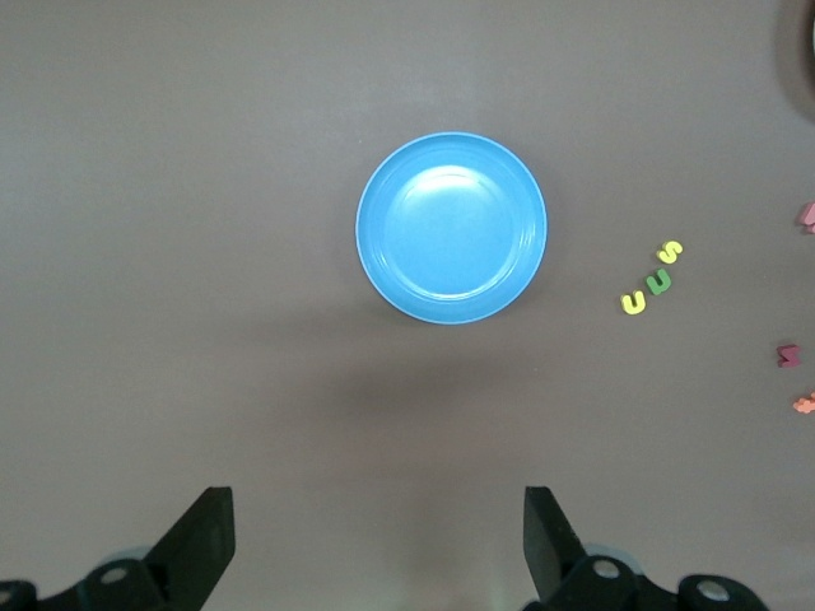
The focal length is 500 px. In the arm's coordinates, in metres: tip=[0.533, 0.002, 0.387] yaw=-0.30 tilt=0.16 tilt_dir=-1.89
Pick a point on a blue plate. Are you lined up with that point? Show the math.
Blue plate: pixel (451, 217)
Spot straight below the gripper: (402, 280)
Offset right in the picture: about 0.054 m
Offset up in the picture: about 0.067 m
Picture right, in the arm's axes = (cos(yaw), sin(yaw)) = (cos(-0.30), sin(-0.30)) = (0.955, -0.296)
Picture up, in the arm's axes = (-sin(yaw), cos(yaw)) = (0.296, 0.955)
Move = offset right * picture right + offset up * picture up = 0.054 * (0.955, -0.296) + 0.067 * (0.296, 0.955) = (0.071, 0.048) m
Goal = tip + move = (0.533, 0.002) + (0.071, 0.048) = (0.604, 0.050) m
Distance to move = sqrt(0.071^2 + 0.048^2) = 0.086 m
Lined up (within 0.02 m)? 0.086 >= 0.02, so no
